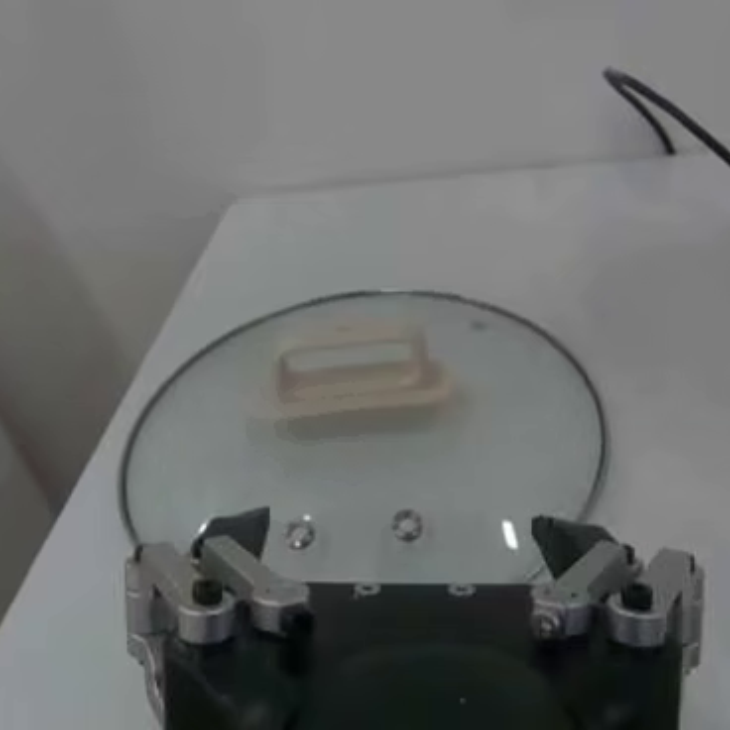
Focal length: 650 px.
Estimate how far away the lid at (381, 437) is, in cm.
38.5
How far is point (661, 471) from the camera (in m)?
0.344
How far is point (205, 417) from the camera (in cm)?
40.9
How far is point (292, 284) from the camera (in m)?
0.536
